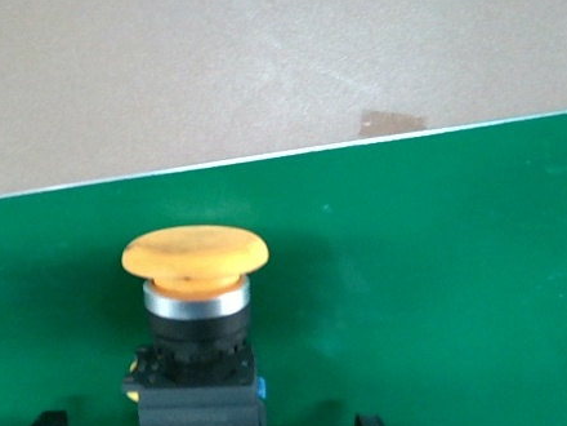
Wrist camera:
depth at the yellow-capped button seen at (196, 362) = 129 mm
